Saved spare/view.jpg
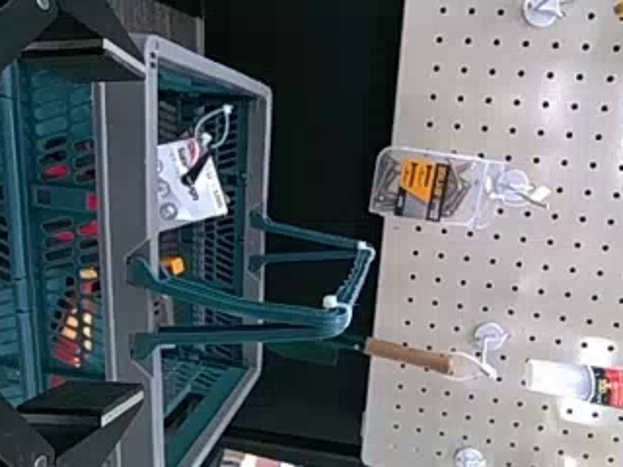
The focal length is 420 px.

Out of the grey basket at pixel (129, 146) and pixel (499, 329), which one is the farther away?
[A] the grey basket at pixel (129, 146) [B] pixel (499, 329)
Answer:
B
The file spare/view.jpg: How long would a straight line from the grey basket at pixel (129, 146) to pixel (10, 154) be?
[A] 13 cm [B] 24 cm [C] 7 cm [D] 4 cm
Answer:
C
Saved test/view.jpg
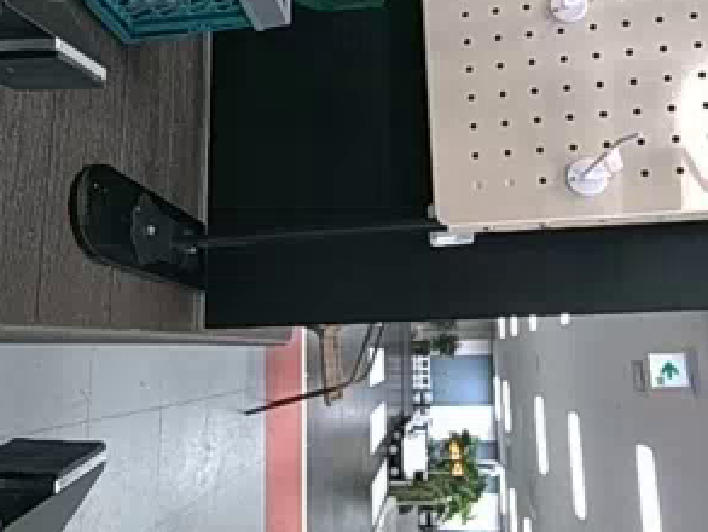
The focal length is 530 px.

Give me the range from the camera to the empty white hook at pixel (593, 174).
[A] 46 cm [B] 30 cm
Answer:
A
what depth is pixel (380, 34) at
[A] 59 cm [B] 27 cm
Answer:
A
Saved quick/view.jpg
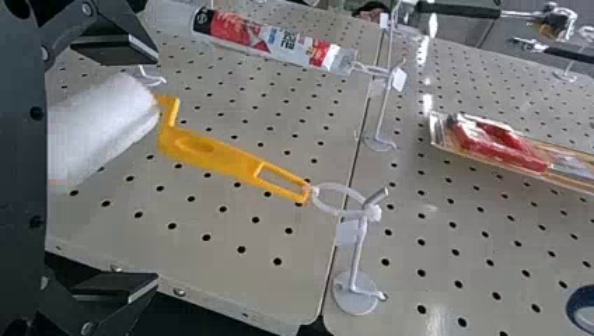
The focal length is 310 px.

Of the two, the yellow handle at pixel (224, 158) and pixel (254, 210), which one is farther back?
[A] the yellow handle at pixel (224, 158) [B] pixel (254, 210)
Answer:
B
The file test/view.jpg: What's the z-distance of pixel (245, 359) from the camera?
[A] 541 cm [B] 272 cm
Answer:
B
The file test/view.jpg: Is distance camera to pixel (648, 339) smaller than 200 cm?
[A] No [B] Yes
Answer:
A
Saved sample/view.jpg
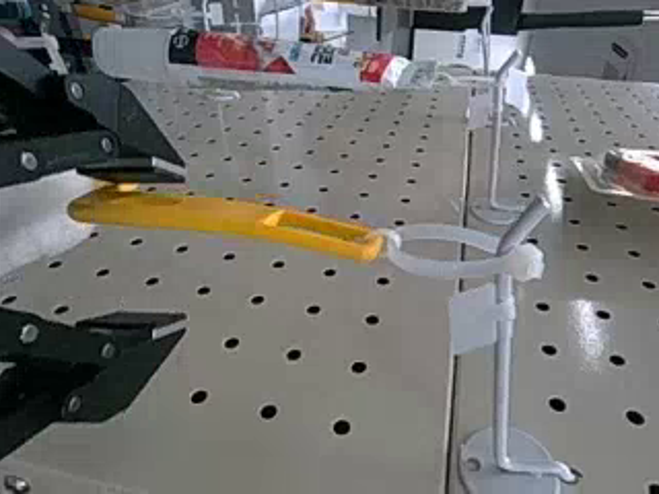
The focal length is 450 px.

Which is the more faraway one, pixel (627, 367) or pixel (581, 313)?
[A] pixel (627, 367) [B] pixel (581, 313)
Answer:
B
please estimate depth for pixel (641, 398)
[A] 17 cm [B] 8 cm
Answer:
A
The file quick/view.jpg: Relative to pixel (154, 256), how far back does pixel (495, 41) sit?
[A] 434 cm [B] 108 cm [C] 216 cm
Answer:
B
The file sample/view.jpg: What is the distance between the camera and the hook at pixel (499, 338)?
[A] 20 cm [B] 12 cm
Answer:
B
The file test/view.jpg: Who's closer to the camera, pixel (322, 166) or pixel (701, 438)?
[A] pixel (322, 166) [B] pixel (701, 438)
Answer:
A
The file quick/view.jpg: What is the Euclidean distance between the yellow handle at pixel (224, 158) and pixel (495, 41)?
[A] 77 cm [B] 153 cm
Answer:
B
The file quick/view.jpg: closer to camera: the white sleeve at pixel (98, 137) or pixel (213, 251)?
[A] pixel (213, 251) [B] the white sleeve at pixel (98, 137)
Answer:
B
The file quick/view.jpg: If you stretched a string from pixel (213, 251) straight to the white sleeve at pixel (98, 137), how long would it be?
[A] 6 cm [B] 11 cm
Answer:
B
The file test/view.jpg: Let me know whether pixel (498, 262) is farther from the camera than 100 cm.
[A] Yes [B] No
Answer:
B
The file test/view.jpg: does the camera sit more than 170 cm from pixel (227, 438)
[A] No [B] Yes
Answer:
B
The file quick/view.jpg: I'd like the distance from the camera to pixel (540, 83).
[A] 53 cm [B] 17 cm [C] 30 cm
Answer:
A
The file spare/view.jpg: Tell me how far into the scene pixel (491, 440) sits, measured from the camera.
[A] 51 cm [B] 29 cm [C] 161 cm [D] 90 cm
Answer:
A
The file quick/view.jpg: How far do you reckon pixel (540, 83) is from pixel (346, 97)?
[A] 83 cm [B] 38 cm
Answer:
B
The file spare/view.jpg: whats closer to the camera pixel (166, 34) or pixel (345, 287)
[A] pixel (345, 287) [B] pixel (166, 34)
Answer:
A
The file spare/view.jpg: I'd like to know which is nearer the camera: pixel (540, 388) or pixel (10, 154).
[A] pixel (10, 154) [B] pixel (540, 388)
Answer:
A
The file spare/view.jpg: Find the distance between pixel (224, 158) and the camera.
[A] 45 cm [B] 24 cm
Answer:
A
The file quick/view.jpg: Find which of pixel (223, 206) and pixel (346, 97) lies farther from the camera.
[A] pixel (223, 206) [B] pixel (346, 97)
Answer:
B
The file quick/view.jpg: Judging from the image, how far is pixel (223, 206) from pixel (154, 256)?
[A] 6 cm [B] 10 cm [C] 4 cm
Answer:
A
